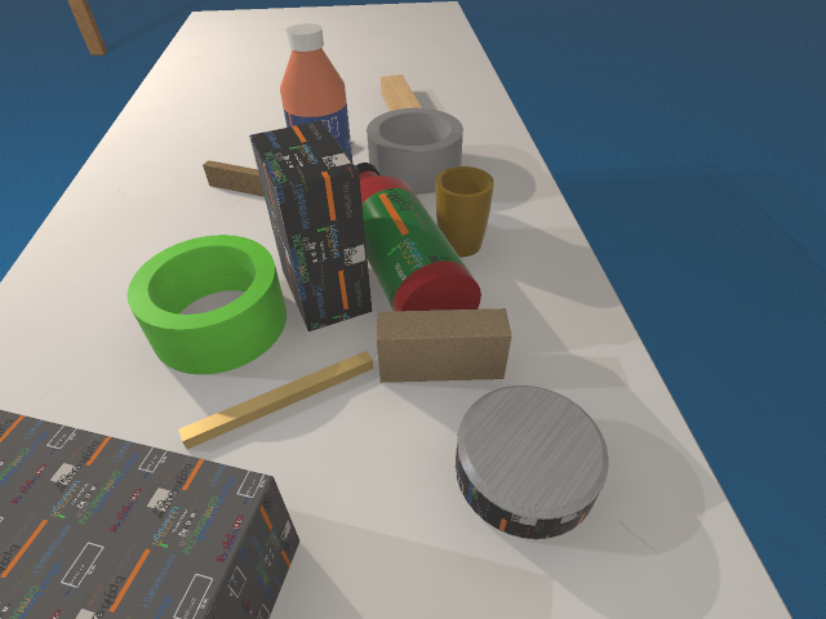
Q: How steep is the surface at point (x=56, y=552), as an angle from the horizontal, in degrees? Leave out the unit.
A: 0
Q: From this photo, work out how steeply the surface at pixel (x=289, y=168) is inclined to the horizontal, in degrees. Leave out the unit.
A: 0
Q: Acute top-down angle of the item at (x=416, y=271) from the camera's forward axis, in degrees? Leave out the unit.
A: 20
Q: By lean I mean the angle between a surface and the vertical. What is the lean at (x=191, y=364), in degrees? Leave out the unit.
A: 0
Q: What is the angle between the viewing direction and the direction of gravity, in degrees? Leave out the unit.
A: 45
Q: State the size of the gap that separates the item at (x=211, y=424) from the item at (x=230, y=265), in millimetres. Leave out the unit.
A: 40
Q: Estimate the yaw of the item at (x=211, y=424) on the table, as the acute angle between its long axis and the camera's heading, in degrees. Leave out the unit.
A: 61
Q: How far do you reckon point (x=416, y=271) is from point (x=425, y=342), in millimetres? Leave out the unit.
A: 53
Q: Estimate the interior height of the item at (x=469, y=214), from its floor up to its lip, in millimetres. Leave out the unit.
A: 60
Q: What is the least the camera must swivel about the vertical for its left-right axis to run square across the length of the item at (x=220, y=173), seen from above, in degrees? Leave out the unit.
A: 70
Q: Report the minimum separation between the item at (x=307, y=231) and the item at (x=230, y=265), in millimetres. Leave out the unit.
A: 9
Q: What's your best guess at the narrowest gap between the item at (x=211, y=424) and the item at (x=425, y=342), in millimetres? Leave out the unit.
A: 5
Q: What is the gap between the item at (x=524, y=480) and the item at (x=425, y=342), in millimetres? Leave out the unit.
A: 28
